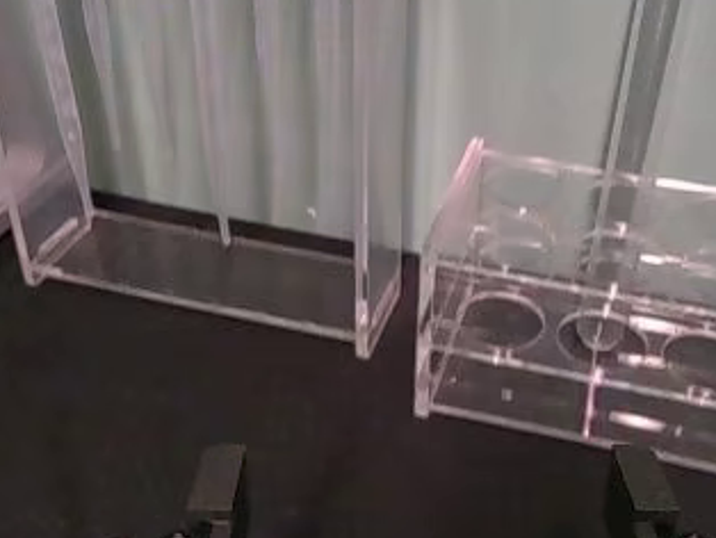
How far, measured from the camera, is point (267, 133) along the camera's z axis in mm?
392

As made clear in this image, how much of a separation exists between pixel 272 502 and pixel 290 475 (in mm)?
12

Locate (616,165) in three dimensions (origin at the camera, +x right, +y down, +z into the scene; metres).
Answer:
(0.101, -0.040, 0.344)

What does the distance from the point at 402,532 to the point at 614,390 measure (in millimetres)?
94

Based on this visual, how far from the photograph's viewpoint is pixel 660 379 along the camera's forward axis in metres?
0.322

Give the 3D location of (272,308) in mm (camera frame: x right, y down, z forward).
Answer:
(-34, 16, 367)

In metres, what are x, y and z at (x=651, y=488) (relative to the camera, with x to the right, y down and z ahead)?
(0.049, 0.037, 0.153)

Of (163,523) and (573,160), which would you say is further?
(573,160)

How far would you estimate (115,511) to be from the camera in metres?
0.290

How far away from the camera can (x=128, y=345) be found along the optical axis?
0.353m

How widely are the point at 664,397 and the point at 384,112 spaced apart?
0.484 feet

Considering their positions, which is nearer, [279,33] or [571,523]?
[571,523]

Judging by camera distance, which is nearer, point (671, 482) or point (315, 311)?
point (671, 482)

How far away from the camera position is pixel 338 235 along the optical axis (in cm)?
41.1

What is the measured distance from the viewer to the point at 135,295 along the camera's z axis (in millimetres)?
376

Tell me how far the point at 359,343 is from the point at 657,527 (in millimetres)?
205

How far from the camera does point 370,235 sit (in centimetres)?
34.7

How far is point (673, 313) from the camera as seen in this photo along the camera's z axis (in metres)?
0.349

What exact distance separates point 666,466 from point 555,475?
0.037 m

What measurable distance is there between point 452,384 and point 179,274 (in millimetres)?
127

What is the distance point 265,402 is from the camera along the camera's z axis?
0.328m
